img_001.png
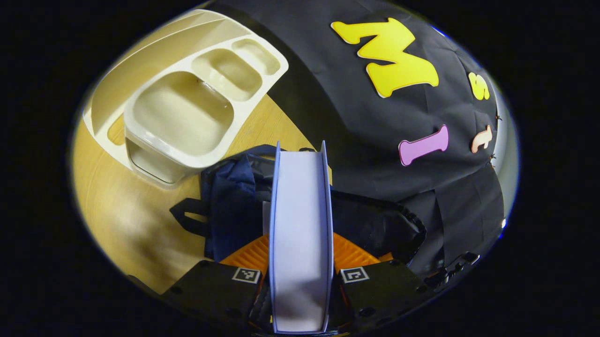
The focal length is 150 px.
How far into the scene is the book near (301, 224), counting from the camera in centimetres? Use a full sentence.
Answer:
The book near (301, 224) is at a depth of 10.1 cm.
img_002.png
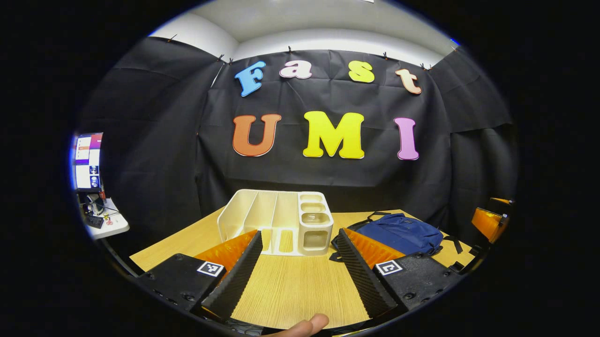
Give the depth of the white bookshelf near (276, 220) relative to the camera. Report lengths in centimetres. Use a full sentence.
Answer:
From the lens, the white bookshelf near (276, 220) is about 56.7 cm away.
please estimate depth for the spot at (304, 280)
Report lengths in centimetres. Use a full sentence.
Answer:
The camera sees the spot at (304, 280) at a depth of 27.3 cm.
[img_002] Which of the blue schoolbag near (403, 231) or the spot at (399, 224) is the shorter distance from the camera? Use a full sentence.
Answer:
Out of the blue schoolbag near (403, 231) and the spot at (399, 224), closest to the camera is the blue schoolbag near (403, 231).
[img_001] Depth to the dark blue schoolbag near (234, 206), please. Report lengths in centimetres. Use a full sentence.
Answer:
The dark blue schoolbag near (234, 206) appears at a camera distance of 22.3 cm.
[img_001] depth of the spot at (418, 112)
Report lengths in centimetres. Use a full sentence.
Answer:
Measured from the camera, the spot at (418, 112) is 37.2 cm away.
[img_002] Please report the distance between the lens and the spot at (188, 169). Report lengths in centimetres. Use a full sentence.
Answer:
The distance between the camera and the spot at (188, 169) comes out to 75.9 cm.
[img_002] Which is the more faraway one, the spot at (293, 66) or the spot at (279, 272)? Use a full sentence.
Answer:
Ranking the spot at (293, 66) and the spot at (279, 272) by depth, the farther comes out as the spot at (293, 66).
